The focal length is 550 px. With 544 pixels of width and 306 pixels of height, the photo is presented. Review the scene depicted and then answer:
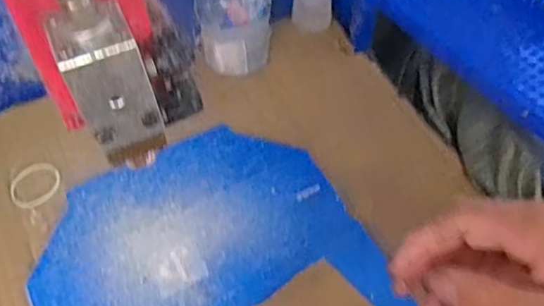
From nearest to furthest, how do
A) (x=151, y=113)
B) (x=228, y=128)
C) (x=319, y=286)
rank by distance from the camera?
(x=151, y=113) < (x=319, y=286) < (x=228, y=128)

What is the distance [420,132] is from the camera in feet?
2.038

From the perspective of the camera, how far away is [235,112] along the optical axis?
2.127 ft

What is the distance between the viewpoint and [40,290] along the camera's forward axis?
0.512 metres

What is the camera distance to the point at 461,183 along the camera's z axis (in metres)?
0.580

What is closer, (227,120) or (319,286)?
(319,286)

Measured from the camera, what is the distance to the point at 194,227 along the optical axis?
548 mm

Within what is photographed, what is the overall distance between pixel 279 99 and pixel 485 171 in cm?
25.0

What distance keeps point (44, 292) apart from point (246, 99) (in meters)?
0.294

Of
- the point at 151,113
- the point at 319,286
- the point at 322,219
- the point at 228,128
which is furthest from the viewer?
the point at 228,128

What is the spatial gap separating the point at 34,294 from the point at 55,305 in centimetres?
2.4

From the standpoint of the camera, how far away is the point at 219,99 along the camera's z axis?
0.653 metres

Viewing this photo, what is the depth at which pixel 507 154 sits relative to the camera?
0.541m

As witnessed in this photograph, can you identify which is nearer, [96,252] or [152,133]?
[152,133]

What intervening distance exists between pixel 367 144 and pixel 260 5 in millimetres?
198

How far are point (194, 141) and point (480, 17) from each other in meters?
0.412

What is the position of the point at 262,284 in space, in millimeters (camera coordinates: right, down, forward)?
(-8, 121, 517)

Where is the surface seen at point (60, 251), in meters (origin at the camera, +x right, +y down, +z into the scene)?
(-0.195, 0.091, 0.533)

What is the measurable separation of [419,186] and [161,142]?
1.197 feet

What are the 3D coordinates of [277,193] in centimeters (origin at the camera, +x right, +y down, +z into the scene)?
(0.7, 4.1, 57.0)

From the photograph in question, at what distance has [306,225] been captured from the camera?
55.3cm

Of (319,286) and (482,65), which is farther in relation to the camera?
(482,65)

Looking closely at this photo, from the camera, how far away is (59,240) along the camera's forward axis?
53.9cm
